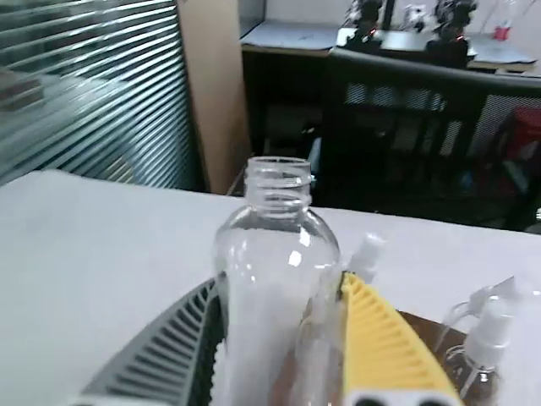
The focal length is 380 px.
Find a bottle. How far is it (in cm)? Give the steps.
Position in the image: (275, 249)
Endpoints: (216, 283), (339, 278)
Size in pixels = sqrt((339 - 216)^2 + (283 - 278)^2) = 123 px
Actual size ≈ 3.7 cm
Distance = focal length * actual size / size in pixels = 380 * 3.7 / 123 = 11.4 cm
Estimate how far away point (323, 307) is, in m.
0.114
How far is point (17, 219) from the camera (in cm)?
42.2
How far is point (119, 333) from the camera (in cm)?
33.5
